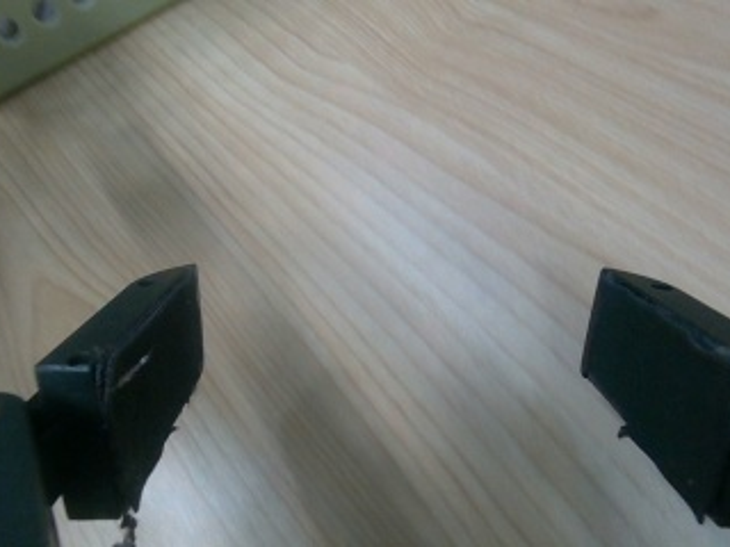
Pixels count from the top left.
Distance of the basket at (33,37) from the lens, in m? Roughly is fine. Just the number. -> 0.19
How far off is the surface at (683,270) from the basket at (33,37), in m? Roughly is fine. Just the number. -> 0.24
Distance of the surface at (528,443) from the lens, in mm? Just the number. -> 117
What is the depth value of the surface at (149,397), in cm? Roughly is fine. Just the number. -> 7
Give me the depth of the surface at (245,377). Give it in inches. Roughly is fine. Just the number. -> 5
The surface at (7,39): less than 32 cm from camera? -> Yes
